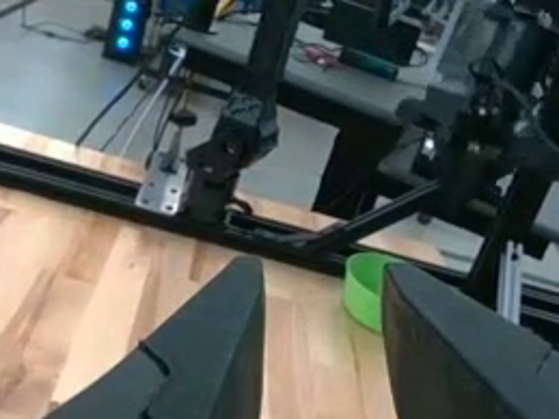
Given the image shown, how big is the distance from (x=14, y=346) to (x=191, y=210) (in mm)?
197

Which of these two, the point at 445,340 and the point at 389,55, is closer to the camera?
the point at 445,340

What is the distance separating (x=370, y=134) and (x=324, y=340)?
0.27 m

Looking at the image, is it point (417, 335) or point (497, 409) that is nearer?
point (497, 409)

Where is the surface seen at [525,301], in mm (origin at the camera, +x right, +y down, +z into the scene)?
(228, 84, 663)

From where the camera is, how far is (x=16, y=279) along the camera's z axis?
0.47 m

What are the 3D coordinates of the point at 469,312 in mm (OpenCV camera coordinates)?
(23, 12, 87)

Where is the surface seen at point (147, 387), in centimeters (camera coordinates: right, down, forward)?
(-1.2, 1.7, 6.7)

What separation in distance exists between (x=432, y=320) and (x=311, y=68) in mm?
722

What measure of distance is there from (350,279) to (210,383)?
512mm

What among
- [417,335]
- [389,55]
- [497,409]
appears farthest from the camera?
[389,55]

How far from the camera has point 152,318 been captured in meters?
0.48

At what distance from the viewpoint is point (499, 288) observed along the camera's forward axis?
625 mm

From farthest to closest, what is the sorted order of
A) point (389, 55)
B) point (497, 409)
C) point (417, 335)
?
1. point (389, 55)
2. point (417, 335)
3. point (497, 409)

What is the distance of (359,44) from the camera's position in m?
0.83

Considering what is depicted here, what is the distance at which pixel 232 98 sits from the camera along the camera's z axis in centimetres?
56.6

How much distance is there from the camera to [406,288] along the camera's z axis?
95mm

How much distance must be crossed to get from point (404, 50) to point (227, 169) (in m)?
0.35

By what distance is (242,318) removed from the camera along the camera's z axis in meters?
0.08

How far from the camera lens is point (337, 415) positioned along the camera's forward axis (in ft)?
1.57

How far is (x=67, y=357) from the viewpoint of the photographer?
0.43 metres

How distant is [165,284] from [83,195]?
10.2 cm
